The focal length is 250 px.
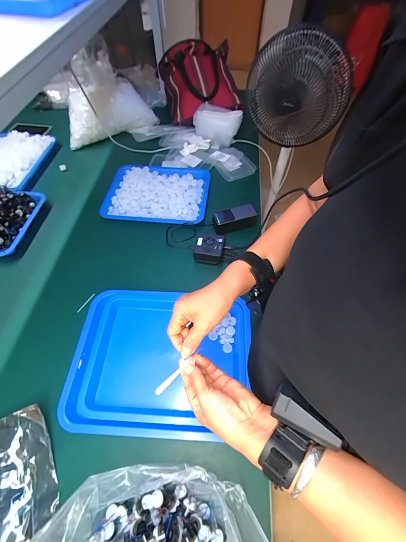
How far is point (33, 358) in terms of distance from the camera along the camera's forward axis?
23.22 inches

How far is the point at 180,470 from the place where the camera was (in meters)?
0.416

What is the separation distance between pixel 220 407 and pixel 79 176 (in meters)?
0.901

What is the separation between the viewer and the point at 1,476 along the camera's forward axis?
0.437 meters

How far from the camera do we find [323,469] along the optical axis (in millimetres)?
236

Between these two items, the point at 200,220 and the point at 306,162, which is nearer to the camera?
the point at 200,220

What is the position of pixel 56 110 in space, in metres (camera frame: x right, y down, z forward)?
(-0.470, -0.514, 0.799)

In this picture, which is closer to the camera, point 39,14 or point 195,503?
point 195,503

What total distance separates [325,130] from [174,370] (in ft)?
2.624

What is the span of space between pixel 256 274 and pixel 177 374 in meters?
0.300

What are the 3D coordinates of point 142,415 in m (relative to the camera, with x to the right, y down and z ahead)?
(-0.118, 0.280, 0.483)

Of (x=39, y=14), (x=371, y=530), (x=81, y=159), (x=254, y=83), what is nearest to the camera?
(x=371, y=530)

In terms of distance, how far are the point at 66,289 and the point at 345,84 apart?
943mm

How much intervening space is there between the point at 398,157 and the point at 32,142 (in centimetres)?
106.9

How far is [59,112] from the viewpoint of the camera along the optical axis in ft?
2.652

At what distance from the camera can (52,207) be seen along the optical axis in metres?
0.790

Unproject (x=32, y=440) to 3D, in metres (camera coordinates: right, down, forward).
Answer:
(-0.322, 0.320, 0.471)

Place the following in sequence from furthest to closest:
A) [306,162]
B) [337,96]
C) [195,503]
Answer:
1. [306,162]
2. [337,96]
3. [195,503]

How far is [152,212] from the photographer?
30.61 inches

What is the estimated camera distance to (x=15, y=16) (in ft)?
1.581

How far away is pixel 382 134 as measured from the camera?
22.1 cm

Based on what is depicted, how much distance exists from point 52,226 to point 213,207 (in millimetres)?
513

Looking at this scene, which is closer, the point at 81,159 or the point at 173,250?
the point at 173,250
